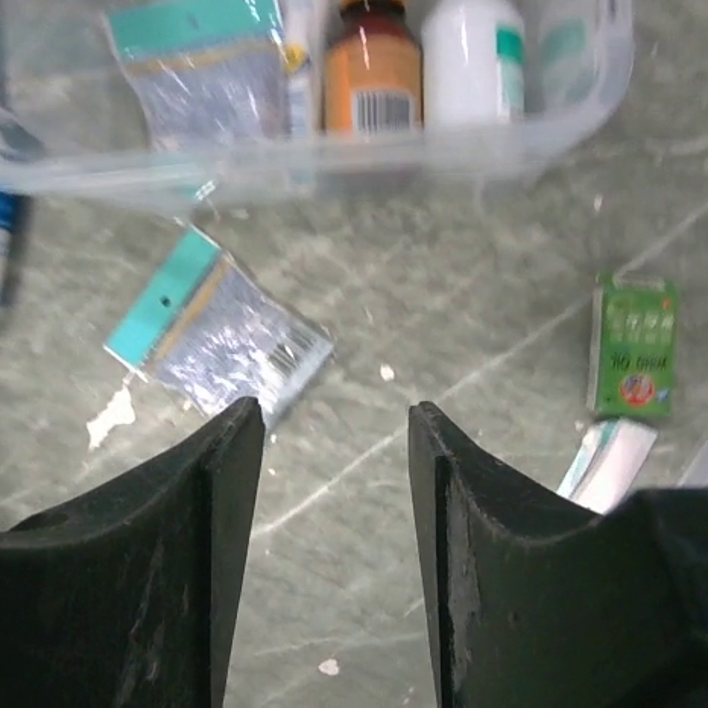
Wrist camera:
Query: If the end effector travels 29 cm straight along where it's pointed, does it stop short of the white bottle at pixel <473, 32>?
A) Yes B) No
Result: B
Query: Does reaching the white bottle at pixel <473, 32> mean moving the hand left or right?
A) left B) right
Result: B
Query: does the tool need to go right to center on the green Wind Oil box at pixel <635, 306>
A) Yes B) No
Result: A
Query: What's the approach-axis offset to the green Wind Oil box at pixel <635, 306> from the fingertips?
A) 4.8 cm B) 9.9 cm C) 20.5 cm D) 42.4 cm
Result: B
